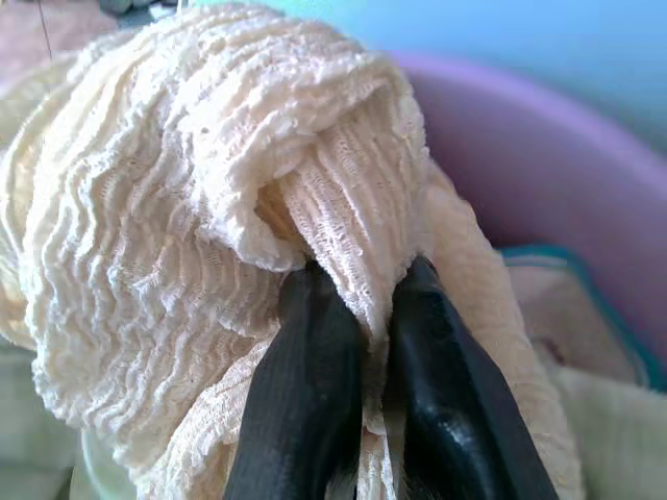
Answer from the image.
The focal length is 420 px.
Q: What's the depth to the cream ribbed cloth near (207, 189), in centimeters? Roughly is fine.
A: About 7 centimeters from the camera.
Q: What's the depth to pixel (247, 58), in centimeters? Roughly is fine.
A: About 7 centimeters from the camera.
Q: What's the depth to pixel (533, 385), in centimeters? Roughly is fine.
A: About 10 centimeters from the camera.
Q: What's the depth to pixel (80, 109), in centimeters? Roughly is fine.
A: About 8 centimeters from the camera.
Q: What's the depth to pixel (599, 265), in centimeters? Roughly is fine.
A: About 19 centimeters from the camera.
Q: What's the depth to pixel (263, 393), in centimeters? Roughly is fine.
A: About 6 centimeters from the camera.
